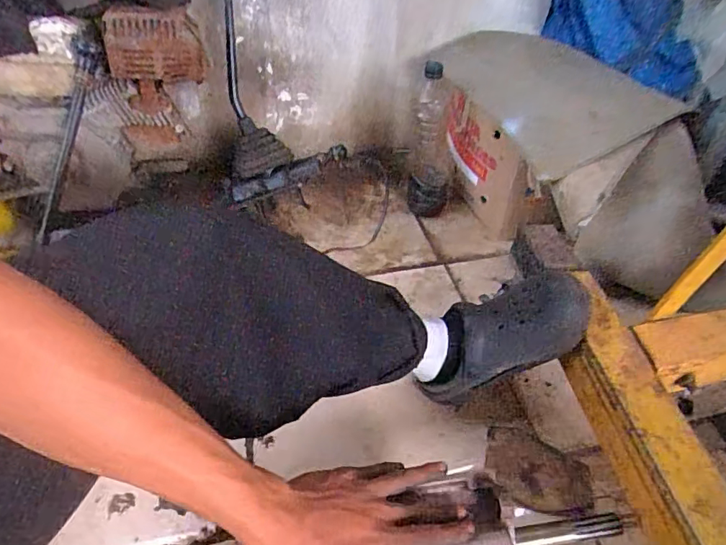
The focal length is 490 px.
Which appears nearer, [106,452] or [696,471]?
[106,452]

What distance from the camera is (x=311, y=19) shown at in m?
1.039

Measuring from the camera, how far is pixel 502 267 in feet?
3.097

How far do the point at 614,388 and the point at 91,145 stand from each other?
856 millimetres

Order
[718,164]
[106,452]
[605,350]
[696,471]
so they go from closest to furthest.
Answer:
[106,452] → [696,471] → [605,350] → [718,164]

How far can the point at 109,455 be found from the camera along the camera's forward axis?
29.0 cm

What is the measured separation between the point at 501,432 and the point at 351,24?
34.66 inches

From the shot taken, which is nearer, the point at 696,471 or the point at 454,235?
the point at 696,471

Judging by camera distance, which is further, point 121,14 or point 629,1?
point 629,1

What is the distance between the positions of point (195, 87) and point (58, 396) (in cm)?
68.2

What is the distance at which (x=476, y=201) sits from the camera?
103.0 centimetres

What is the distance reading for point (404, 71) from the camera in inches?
42.72

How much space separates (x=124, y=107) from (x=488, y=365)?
0.702 meters

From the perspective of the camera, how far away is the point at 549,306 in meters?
0.624

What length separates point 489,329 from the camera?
653 mm

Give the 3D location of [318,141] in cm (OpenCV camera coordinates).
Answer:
(-10.4, -30.6, 115.4)

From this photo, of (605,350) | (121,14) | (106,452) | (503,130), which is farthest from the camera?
(503,130)

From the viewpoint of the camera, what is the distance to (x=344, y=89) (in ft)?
3.820

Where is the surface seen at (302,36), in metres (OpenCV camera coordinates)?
(-0.132, -0.512, 1.069)

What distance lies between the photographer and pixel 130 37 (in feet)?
2.387

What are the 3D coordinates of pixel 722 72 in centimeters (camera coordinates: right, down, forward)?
(68.6, -38.2, 94.1)

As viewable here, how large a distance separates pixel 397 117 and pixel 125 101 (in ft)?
1.822

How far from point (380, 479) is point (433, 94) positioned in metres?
0.734
